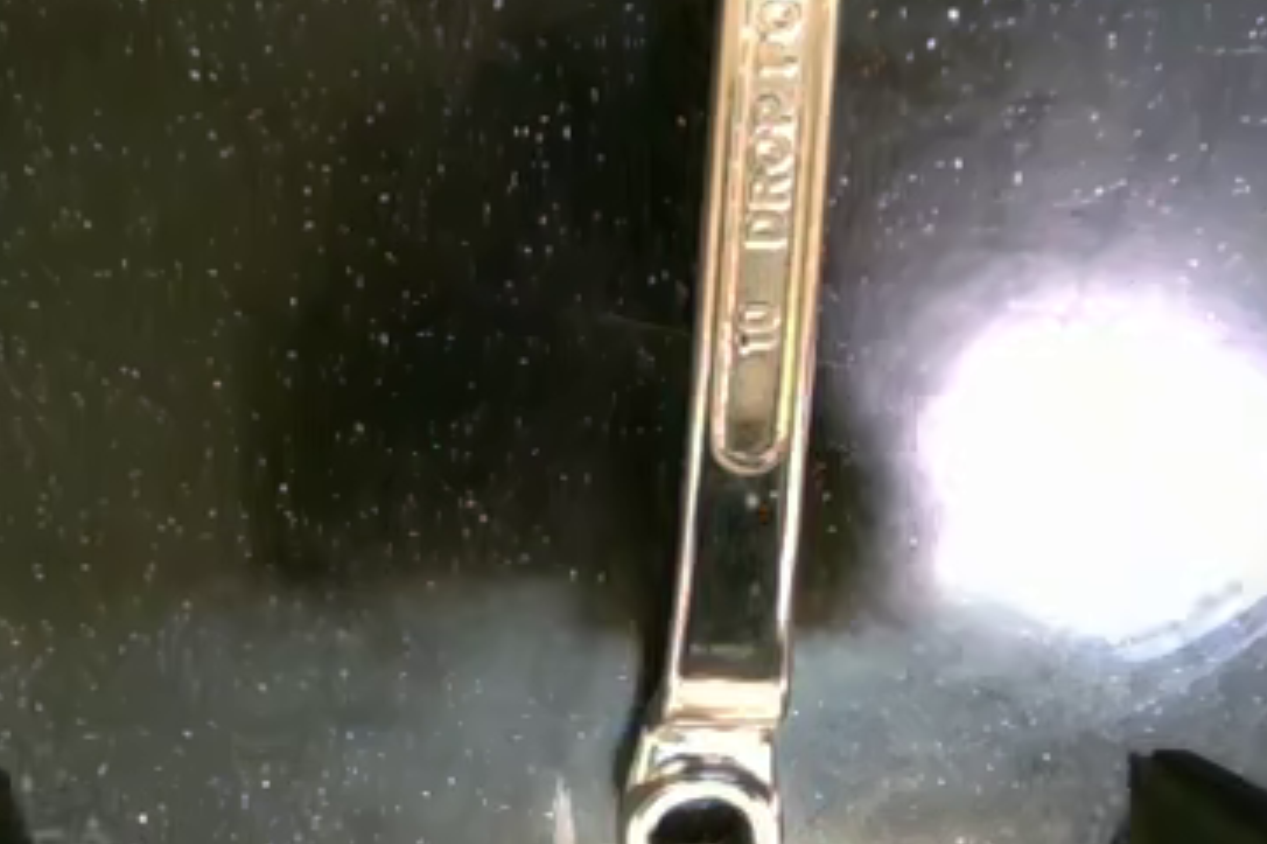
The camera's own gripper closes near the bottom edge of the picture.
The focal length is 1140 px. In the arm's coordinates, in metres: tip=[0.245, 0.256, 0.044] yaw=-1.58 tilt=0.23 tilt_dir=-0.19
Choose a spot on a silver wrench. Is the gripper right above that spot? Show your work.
Silver wrench: at (698, 807)
Going straight down, the gripper lands at: (556, 655)
Error right in the image ≈ 0.016 m
Error up in the image ≈ -0.015 m
Image right, in the arm's axes = (cos(yaw), sin(yaw)) = (cos(-1.58), sin(-1.58)) = (-0.009, -1.000)
Image up, in the arm's axes = (-sin(yaw), cos(yaw)) = (1.000, -0.009)
Move = error right × image right + error up × image up = 0.016 × (-0.009, -1.000) + (-0.015) × (1.000, -0.009) = (-0.015, -0.016) m
Target = tip + move = (0.245, 0.256) + (-0.015, -0.016) = (0.230, 0.240) m
Distance to move = √((-0.015)² + (-0.016)²) = 0.022 m
Lined up (within 0.02 m)? 0.022 ≥ 0.02, so no
